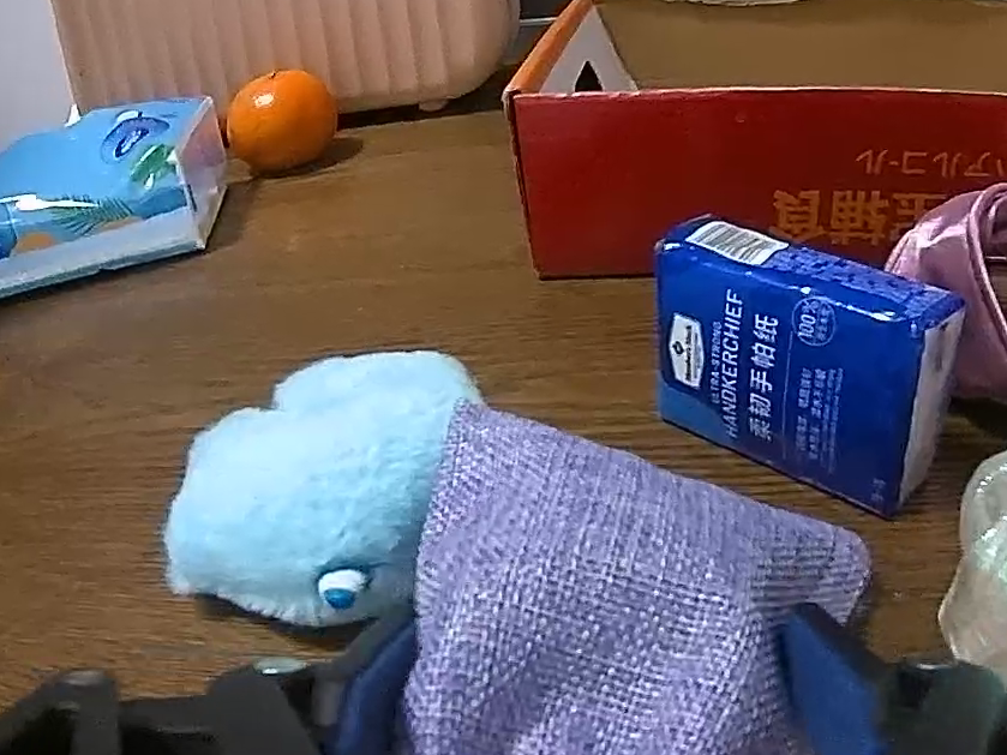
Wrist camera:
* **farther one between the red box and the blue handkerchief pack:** red box
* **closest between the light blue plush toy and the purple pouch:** purple pouch
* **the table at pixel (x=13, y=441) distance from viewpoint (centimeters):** 27.0
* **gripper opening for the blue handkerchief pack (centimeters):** 7.6
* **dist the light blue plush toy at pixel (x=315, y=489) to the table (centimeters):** 17.6
